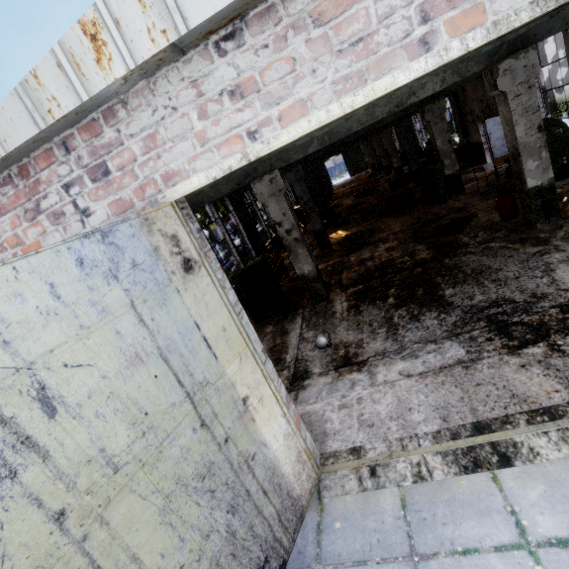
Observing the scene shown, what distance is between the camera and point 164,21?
2.40 metres

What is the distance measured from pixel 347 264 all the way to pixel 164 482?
977 cm

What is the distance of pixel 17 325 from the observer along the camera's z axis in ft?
6.55

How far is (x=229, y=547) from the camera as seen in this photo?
292 centimetres

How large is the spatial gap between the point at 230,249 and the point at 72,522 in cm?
1099

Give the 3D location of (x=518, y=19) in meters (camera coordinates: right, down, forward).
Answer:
(1.72, -1.95, 2.27)

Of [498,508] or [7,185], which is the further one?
[7,185]

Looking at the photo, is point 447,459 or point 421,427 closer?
point 447,459

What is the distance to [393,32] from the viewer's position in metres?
2.42

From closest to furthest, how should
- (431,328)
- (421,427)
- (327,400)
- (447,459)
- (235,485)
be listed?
(235,485) < (447,459) < (421,427) < (327,400) < (431,328)

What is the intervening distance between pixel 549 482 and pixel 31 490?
4382 millimetres

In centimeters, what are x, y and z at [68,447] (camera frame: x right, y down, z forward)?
(-141, 106, 210)

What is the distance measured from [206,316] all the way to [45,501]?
172cm

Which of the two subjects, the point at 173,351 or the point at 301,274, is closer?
the point at 173,351

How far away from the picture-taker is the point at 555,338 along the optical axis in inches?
180

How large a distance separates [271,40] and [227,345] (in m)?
2.82

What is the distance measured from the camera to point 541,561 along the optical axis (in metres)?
2.72

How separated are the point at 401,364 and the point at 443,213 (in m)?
8.79

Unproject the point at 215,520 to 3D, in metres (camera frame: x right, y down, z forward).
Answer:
(-0.61, 2.08, 2.86)

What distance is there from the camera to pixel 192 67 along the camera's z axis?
271cm

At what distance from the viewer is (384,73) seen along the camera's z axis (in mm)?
2529

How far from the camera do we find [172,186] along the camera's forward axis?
3.13 m

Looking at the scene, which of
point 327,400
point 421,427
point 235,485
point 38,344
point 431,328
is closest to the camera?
point 38,344
